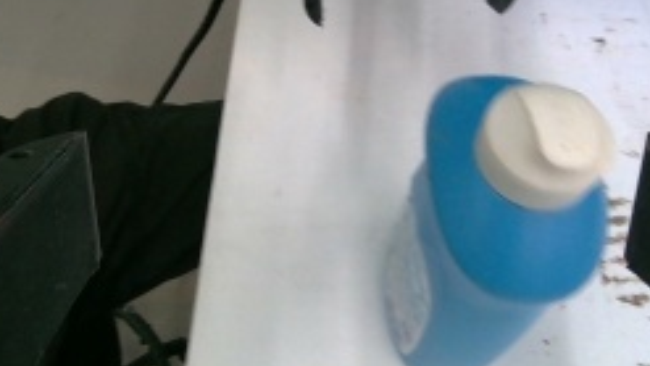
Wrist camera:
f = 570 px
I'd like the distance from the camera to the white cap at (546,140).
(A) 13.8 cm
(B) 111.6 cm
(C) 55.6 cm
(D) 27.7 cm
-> (A)
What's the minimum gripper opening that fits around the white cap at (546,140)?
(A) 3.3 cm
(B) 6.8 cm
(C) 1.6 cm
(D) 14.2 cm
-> (A)
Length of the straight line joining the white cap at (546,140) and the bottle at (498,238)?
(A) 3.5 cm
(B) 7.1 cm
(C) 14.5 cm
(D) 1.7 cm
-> (A)
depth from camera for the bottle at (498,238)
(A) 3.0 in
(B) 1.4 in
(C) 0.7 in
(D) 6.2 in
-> (D)
